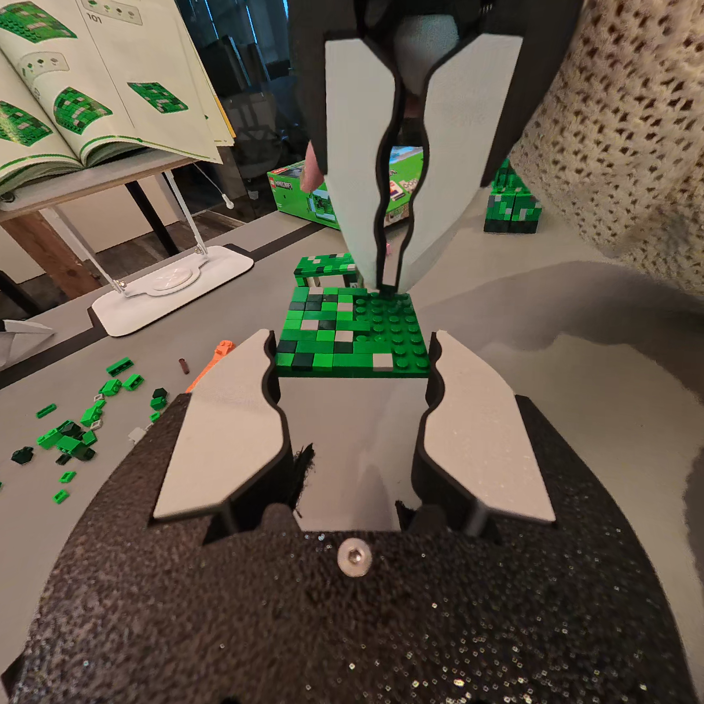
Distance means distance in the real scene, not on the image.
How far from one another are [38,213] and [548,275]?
103.50 inches

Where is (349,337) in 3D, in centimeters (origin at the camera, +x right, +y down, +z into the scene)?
(-0.1, -0.6, 13.0)

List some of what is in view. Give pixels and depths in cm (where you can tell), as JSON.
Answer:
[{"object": "square green studded plate", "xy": [396, 335], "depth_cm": 13.3}, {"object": "built green block", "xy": [512, 209], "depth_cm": 39.6}, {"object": "small dark green tile", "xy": [388, 290], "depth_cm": 15.3}, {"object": "instruction booklet", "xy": [95, 76], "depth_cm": 30.2}, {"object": "set box", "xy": [297, 194]}]

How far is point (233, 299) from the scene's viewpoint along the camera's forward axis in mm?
411

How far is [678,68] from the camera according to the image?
0.12 m

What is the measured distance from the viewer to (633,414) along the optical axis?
0.666 ft

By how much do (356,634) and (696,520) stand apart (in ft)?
0.73

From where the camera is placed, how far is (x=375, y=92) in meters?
0.11

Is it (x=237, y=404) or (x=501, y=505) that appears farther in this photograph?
(x=237, y=404)

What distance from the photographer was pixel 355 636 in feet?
0.14

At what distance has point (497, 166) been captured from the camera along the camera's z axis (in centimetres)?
10.8

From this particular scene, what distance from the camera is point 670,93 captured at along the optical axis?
0.13 metres

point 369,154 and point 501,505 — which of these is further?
point 369,154

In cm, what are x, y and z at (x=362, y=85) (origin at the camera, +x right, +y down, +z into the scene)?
(0.4, -9.6, 10.7)

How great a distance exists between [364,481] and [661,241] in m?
0.26

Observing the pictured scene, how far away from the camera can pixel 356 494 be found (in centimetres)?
19.6

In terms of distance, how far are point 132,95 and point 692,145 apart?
48.2 centimetres
